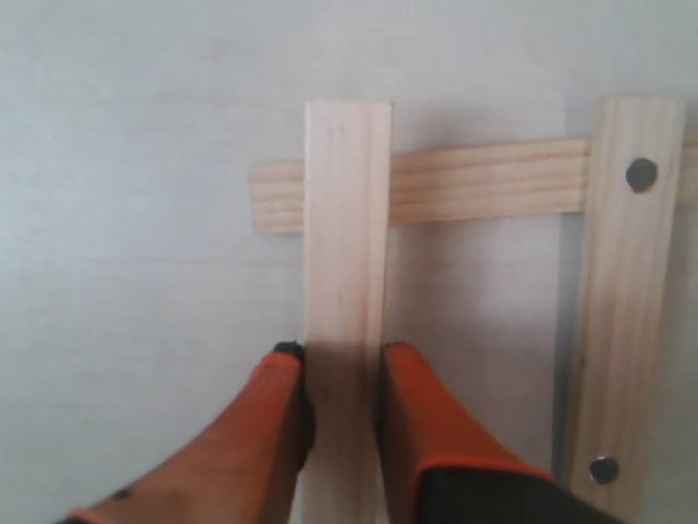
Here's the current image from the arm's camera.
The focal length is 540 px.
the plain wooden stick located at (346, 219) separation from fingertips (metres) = 0.038
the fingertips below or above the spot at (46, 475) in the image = above
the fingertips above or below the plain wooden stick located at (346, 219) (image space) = below
